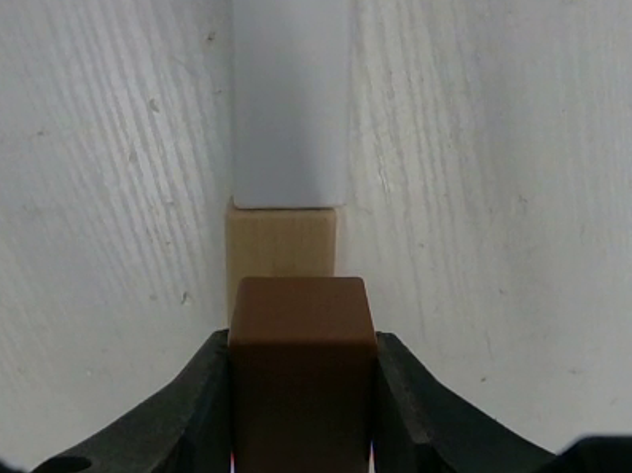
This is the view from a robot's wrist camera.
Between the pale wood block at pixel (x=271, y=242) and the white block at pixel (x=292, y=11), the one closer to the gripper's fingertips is the pale wood block.
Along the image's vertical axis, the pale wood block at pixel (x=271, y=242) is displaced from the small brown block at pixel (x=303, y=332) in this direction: up.
